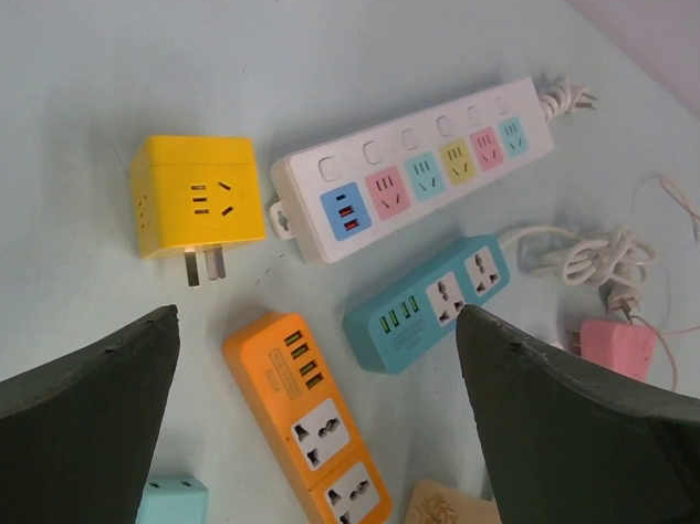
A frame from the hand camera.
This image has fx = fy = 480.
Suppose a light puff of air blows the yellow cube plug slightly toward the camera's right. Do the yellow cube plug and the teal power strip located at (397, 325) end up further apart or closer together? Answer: closer together
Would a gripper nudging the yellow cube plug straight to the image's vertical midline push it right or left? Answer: right
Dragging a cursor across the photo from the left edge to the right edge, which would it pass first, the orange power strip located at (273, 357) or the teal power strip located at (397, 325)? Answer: the orange power strip
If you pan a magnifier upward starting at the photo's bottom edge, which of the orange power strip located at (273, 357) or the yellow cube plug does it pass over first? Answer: the orange power strip
